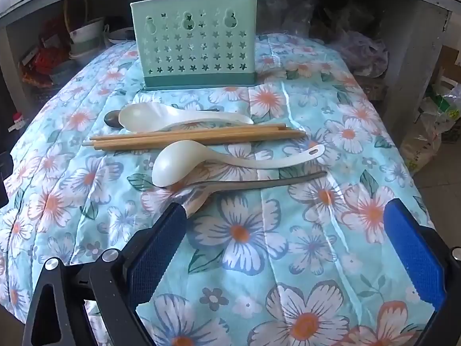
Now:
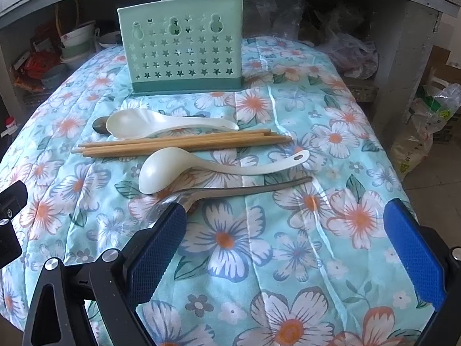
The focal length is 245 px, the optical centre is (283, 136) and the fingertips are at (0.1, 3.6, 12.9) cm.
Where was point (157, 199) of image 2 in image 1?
[170, 192]
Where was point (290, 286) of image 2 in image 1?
[306, 279]
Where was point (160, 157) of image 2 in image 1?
[173, 150]
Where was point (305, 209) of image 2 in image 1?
[320, 203]
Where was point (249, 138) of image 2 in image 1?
[263, 132]
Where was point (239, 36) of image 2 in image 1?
[252, 32]
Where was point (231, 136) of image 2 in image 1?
[246, 130]
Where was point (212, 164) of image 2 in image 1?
[226, 157]
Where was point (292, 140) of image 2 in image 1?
[306, 135]
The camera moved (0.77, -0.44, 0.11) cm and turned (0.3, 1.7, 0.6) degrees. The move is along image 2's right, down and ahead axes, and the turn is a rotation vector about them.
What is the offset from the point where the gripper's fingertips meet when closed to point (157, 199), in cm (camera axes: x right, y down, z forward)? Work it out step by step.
Match in image 1: (170, 192)
Lens distortion: too large to triangulate
Depth by eye ≈ 19.7 cm
Right of the camera ≈ -11.5 cm
Down from the camera ≈ 5.8 cm
Offset = (right, down, depth) - fingertips = (-11.5, 5.8, 19.7) - (0.1, 3.6, 12.9) = (-11.6, 2.2, 6.8) cm
Between the fingers? no
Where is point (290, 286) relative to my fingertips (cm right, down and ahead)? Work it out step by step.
Match in image 1: (306, 279)
Lens distortion: too large to triangulate
Depth by eye ≈ 15.3 cm
Right of the camera ≈ 0.5 cm
Down from the camera ≈ 10.9 cm
Offset = (right, down, depth) - fingertips = (0.5, 10.9, 15.3) - (0.1, 3.6, 12.9) = (0.4, 7.3, 2.4) cm
Between the fingers? no
